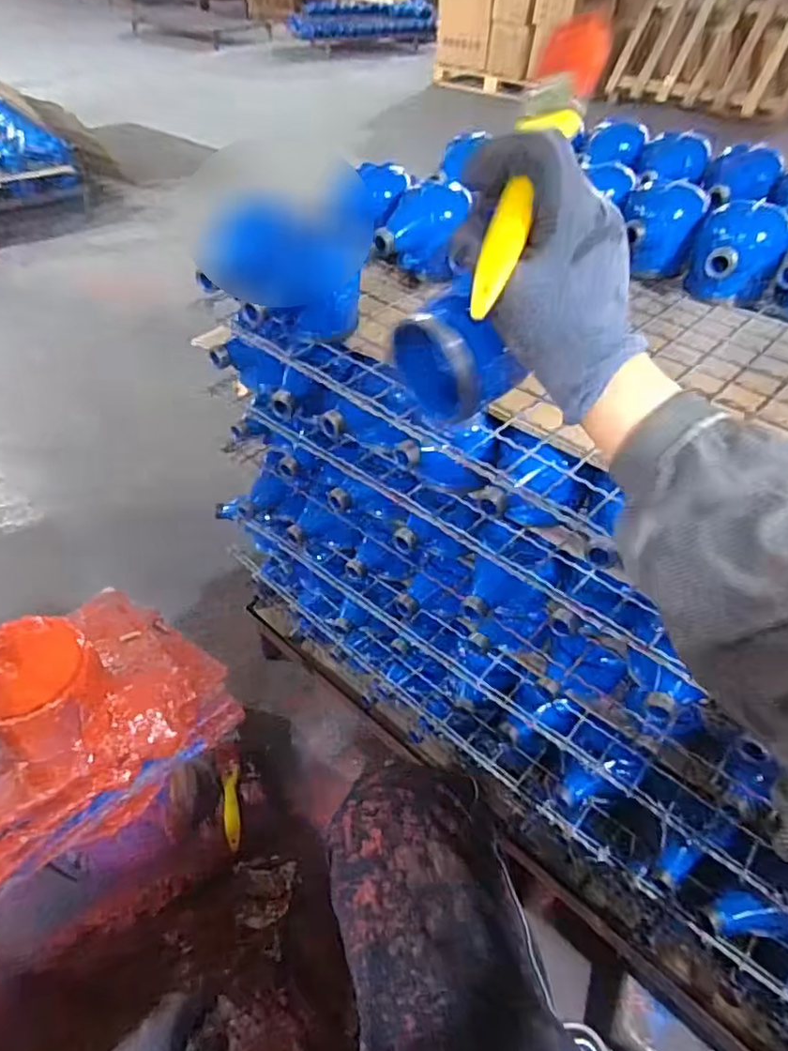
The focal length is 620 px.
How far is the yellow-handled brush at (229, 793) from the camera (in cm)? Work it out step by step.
Opposite edges: (229, 748), (233, 853)
True span across the line of sight ≈ 15.4 cm
Span in pixels = √((233 - 229)² + (853 - 748)²) = 105 px
Depth = focal length · true span / span in pixels = 620 · 15.4 / 105 = 90.9 cm
